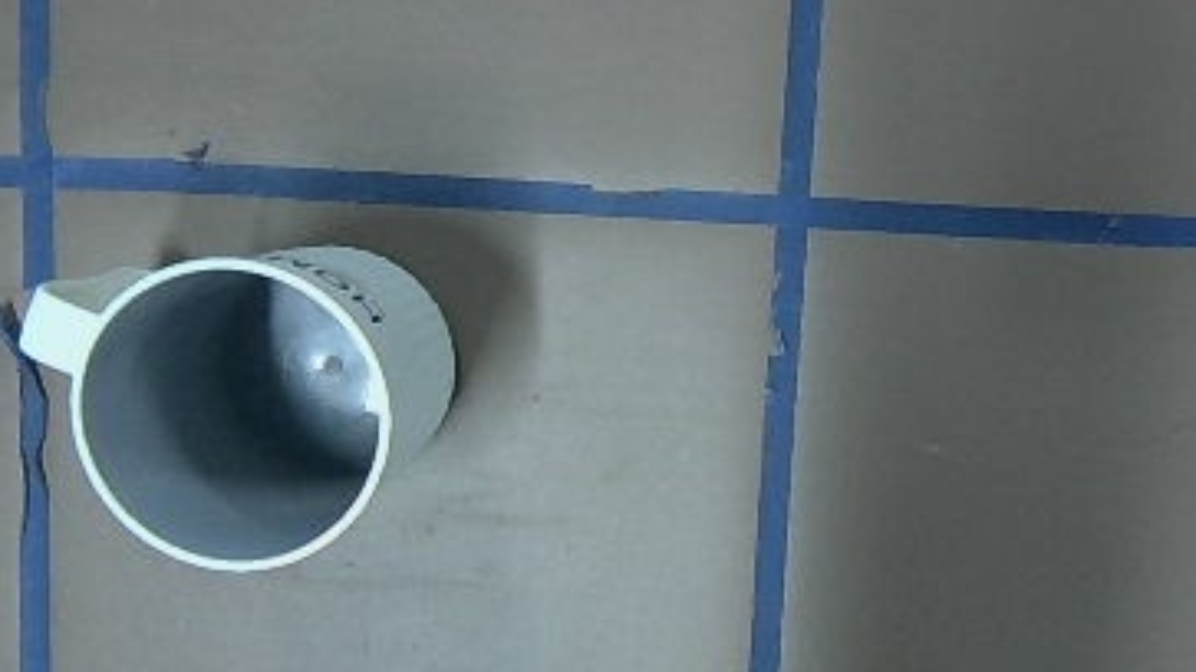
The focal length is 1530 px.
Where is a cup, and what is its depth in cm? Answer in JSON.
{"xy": [252, 393], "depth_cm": 49.3}
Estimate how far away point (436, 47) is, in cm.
47.9
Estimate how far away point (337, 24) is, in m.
0.48
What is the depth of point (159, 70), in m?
0.48
